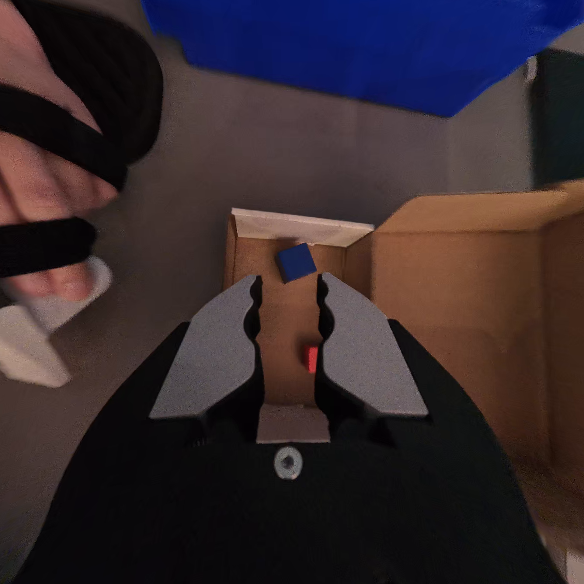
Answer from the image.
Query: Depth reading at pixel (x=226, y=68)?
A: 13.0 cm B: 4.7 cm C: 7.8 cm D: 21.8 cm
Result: D
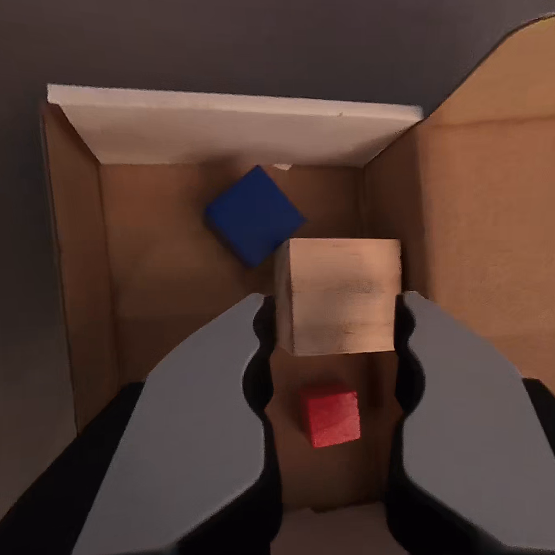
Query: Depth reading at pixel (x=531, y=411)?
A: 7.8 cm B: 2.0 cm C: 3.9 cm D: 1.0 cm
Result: A
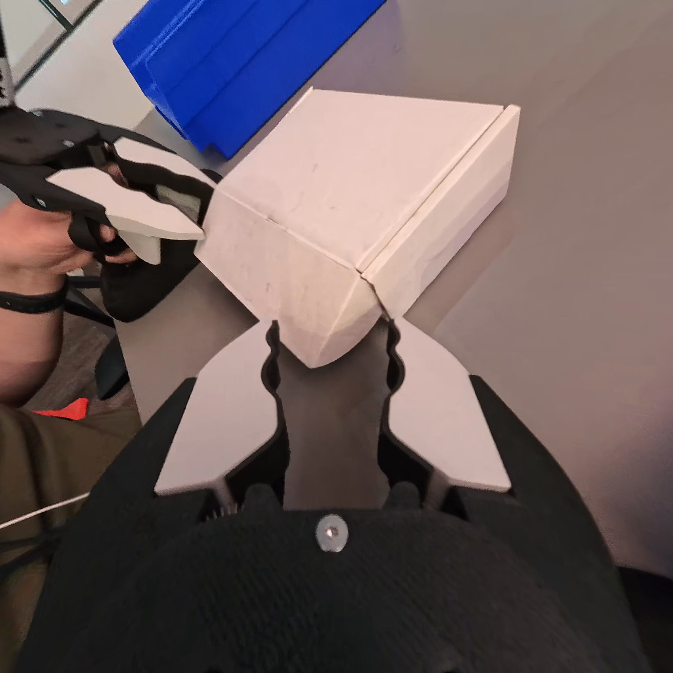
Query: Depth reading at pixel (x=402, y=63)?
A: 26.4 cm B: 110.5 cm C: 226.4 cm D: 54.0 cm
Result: A
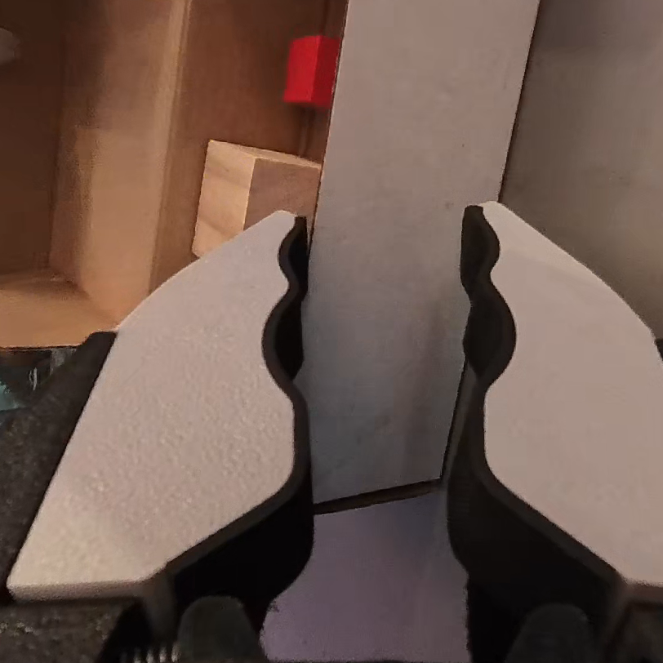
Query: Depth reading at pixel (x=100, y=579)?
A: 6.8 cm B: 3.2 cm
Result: A
